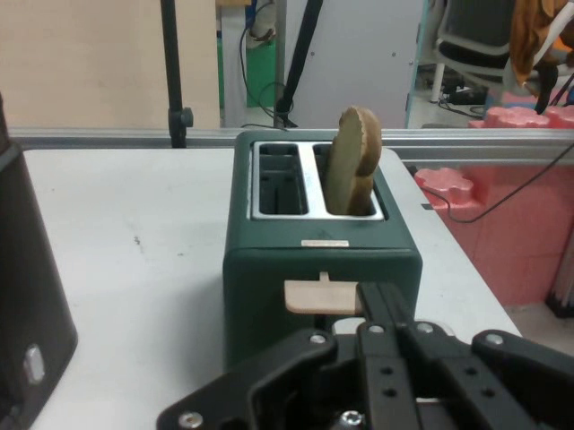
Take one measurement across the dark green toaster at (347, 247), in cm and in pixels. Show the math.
Real size: about 12.3 cm
Edges: (225, 249), (416, 246)
Size in pixels = sqrt((416 - 225)^2 + (249 - 246)^2) = 191 px
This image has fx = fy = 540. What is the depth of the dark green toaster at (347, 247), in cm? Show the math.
Distance from the camera = focal length * real size / size in pixels = 540 * 12.3 / 191 = 34.8 cm
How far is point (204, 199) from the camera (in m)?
0.73
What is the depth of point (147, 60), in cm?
107.2
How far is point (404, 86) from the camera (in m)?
1.27
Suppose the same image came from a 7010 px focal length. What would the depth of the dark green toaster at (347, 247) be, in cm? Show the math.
Distance from the camera = focal length * real size / size in pixels = 7010 * 12.3 / 191 = 451.4 cm
